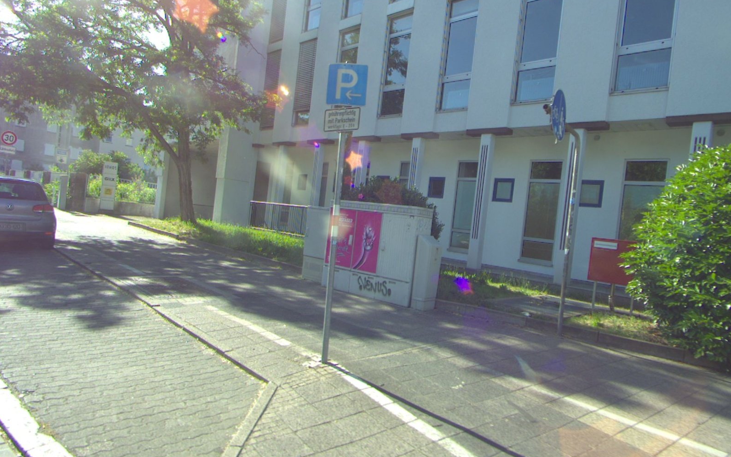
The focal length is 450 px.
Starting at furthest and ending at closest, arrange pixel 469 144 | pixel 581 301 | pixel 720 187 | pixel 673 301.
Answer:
1. pixel 469 144
2. pixel 581 301
3. pixel 673 301
4. pixel 720 187

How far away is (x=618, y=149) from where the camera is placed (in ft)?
35.0

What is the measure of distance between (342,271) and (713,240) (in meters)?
5.54

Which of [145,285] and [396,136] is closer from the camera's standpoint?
[145,285]

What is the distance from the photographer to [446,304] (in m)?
7.57

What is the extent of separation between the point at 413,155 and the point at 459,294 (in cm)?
638

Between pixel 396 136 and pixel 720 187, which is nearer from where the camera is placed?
pixel 720 187

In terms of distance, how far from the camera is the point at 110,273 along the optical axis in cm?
807

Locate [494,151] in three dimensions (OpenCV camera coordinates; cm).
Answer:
(354, -203, 1226)

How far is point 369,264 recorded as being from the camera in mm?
8015

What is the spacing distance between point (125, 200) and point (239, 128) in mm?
9885

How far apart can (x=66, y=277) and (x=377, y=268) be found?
5194mm

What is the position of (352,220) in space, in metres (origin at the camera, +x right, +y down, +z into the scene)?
(-0.23, -0.15, 8.31)

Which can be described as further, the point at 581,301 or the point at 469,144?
the point at 469,144

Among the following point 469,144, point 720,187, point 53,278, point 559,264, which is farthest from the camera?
point 469,144

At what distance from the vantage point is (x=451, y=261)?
13866 mm

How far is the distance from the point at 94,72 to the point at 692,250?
634 inches

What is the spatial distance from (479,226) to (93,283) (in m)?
8.58

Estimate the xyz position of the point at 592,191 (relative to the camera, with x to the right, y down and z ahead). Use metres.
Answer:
(5.68, -0.89, 11.07)

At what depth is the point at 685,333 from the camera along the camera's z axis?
5747 millimetres

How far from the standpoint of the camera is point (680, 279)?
19.1ft

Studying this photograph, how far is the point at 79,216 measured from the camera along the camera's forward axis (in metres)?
21.2

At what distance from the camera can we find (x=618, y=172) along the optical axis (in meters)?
10.6
